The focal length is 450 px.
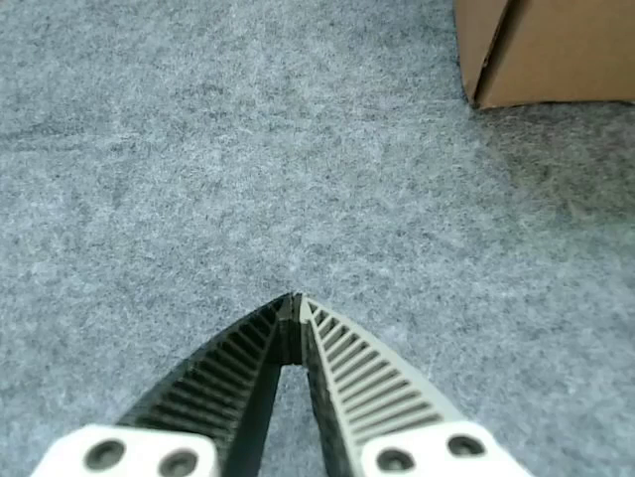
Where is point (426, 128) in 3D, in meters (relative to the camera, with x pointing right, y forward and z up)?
(0.036, 0.149, 0.036)

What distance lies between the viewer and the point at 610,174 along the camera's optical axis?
13.8 centimetres

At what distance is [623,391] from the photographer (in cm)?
12.4

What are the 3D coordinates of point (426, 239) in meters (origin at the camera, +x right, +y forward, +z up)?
(0.034, 0.139, 0.000)

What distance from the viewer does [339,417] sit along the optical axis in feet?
0.271

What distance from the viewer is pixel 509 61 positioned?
119 mm

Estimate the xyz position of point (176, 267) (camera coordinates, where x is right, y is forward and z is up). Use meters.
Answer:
(-0.046, 0.147, -0.010)

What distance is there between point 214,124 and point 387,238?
0.241 feet

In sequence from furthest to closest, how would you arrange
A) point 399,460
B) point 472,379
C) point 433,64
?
1. point 433,64
2. point 472,379
3. point 399,460

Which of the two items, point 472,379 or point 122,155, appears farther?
point 122,155

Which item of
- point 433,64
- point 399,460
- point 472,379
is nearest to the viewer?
point 399,460

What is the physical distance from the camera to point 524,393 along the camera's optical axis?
0.127 m

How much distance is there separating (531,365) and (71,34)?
0.202m

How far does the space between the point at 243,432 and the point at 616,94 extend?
142 mm

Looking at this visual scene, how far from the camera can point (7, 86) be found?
0.174m

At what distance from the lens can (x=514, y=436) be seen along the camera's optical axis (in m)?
0.125

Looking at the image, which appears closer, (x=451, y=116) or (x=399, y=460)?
(x=399, y=460)

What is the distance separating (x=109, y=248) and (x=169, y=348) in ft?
0.133

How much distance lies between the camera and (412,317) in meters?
0.135

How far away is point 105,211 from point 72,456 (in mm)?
103

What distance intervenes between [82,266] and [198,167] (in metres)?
0.051

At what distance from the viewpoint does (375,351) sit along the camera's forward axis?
0.330 feet

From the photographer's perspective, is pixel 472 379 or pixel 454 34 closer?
pixel 472 379
